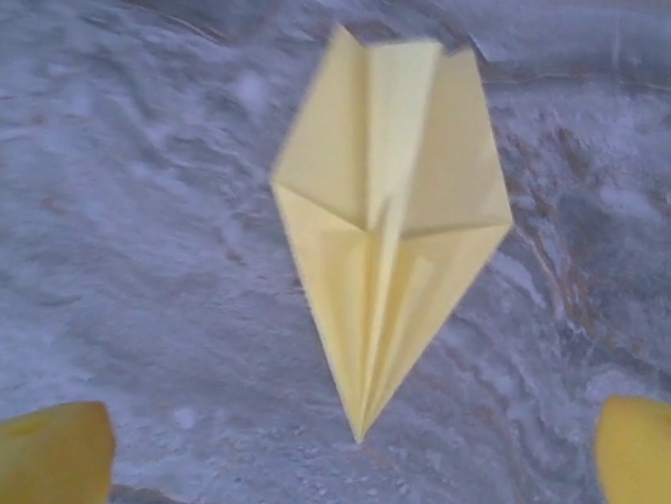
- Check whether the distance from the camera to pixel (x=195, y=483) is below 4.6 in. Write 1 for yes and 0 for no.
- 0
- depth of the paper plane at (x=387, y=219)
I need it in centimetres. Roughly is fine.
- 27 cm
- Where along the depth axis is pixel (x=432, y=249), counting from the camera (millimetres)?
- 288 mm
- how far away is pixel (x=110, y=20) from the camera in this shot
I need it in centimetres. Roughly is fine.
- 30 cm
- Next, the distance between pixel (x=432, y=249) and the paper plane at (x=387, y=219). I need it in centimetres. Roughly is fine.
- 3 cm
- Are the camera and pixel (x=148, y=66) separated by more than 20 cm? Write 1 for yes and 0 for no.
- 1
